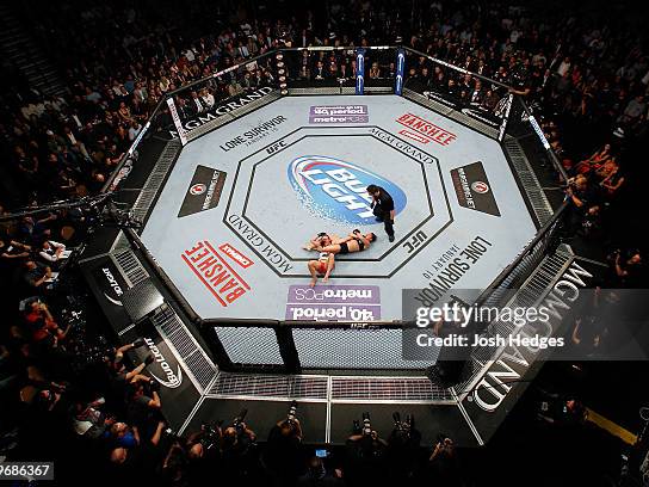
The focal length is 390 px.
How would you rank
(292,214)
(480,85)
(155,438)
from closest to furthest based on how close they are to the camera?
(155,438) → (292,214) → (480,85)

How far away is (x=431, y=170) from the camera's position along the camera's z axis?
983 cm

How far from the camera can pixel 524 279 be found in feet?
22.9

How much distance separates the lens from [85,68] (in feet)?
45.3

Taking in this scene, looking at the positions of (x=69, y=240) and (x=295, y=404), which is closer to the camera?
(x=295, y=404)

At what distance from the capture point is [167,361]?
6184 millimetres

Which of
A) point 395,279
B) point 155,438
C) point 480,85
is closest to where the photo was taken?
point 155,438

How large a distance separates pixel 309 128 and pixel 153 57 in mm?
7006

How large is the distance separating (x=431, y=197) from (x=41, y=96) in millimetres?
12953

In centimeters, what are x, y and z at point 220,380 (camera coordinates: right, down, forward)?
(-157, 206, 597)

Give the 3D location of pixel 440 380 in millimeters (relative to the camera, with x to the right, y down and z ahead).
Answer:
(1721, 2018, 5742)

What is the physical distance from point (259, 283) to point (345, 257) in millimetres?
1757

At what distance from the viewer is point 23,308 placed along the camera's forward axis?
6.61 metres

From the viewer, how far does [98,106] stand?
39.9 feet

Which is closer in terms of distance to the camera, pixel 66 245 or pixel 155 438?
pixel 155 438

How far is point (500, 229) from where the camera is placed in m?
8.24

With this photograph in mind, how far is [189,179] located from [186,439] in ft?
21.8

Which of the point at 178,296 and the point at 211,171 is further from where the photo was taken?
the point at 211,171

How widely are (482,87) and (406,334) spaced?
337 inches

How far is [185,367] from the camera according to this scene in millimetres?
6112

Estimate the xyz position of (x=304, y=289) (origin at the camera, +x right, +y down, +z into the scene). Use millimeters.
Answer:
(-364, 863, 7378)

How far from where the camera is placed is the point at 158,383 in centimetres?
583

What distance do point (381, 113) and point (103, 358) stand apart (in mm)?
9743
